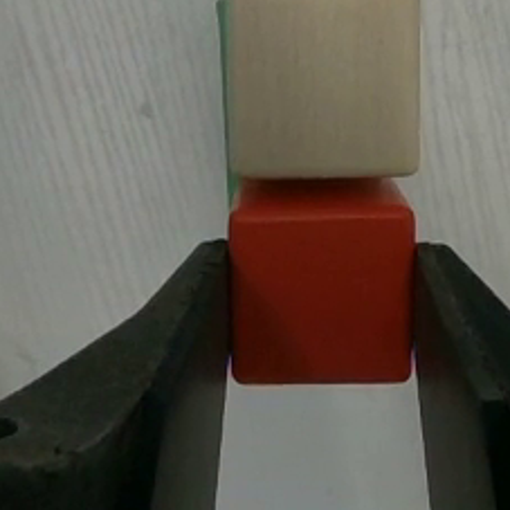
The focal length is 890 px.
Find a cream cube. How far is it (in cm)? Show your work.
Pixel: (320, 82)
Opposite edges: (225, 86), (418, 81)
Size in the image = √((418 - 225)² + (86 - 81)²) = 193 px
Actual size ≈ 3.1 cm
Depth = focal length · actual size / size in the image = 890 · 3.1 / 193 = 14.3 cm
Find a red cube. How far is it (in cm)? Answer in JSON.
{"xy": [320, 281], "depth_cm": 13.2}
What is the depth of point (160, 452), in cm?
7.6
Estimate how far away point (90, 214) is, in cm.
28.6
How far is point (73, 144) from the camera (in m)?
0.28
